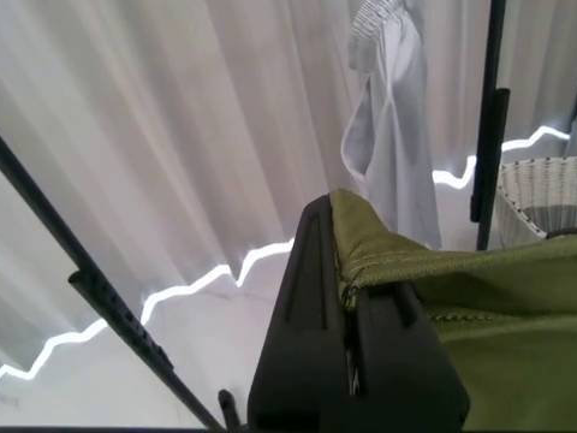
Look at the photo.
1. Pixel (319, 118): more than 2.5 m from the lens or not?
Nope
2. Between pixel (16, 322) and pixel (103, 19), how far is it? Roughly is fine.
1.0 m
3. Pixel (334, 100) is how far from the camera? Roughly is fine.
1.3 m
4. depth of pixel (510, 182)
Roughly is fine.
1.0 m
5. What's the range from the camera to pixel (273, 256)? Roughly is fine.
1.5 m
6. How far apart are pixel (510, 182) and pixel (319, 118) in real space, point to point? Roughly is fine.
0.6 m
